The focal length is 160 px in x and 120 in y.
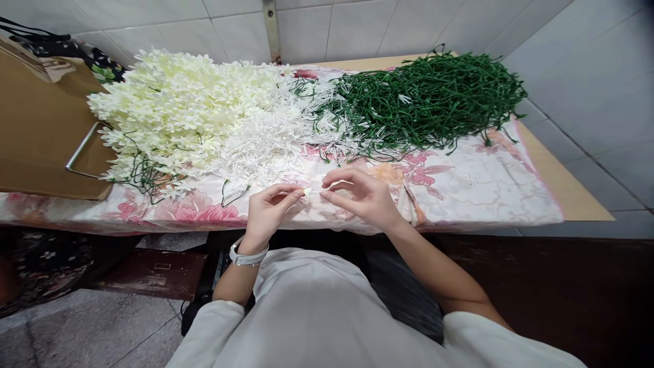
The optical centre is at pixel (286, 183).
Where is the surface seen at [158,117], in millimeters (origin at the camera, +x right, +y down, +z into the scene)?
(-237, -162, 297)

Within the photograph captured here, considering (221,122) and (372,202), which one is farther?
(221,122)

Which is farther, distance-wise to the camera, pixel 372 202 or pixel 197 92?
pixel 197 92

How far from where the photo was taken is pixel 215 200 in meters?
0.299

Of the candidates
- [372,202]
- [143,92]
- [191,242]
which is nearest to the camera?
[372,202]

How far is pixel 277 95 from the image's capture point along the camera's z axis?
0.356 m

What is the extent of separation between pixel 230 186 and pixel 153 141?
0.195m

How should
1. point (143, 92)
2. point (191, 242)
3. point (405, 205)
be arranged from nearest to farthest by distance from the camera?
point (405, 205)
point (143, 92)
point (191, 242)

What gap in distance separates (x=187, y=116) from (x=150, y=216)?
0.854 ft

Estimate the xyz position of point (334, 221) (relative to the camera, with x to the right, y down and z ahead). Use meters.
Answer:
(0.080, 0.081, 0.265)

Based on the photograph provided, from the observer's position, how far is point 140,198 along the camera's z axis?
1.036ft

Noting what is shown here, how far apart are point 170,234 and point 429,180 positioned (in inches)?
55.95

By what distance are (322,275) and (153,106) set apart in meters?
0.525

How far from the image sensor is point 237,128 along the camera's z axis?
32.2 centimetres

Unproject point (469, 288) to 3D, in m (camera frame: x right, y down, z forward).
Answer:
(0.247, 0.186, 0.217)

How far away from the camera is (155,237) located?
1.118 metres

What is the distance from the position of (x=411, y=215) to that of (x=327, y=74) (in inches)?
19.20

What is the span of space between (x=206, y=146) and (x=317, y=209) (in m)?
0.263

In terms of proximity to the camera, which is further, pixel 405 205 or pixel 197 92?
pixel 197 92

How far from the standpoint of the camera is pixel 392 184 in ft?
0.906

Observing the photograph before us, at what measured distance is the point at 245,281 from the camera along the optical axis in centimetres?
25.8

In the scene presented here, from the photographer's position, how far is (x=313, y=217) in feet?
0.872

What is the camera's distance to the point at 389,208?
198mm
